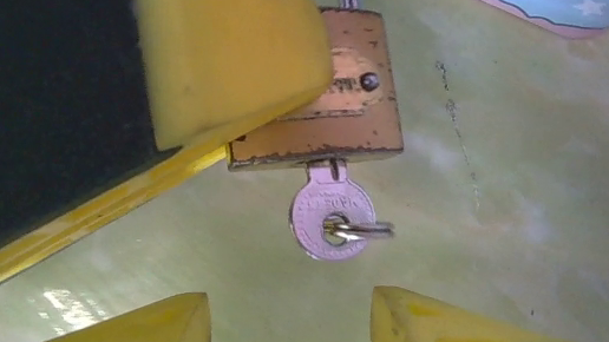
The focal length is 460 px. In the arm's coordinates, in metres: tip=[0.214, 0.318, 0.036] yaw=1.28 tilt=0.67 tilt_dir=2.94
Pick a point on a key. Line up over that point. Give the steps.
Key: pixel (328, 211)
Spot straight below the gripper: (296, 297)
Gap right in the image ≈ 0.009 m
Gap up in the image ≈ 0.018 m
Image right, in the arm's axes = (cos(yaw), sin(yaw)) = (cos(1.28), sin(1.28)) = (0.287, 0.958)
Image up, in the arm's axes = (-sin(yaw), cos(yaw)) = (-0.958, 0.287)
Move = gap right · image right + gap up · image up = 0.009 · (0.287, 0.958) + 0.018 · (-0.958, 0.287) = (-0.015, 0.014) m
New position = tip + move = (0.214, 0.318) + (-0.015, 0.014) = (0.199, 0.332) m
Distance to move = √((-0.015)² + 0.014²) = 0.021 m
Lined up before moving (within 0.02 m)? 0.021 ≥ 0.02, so no
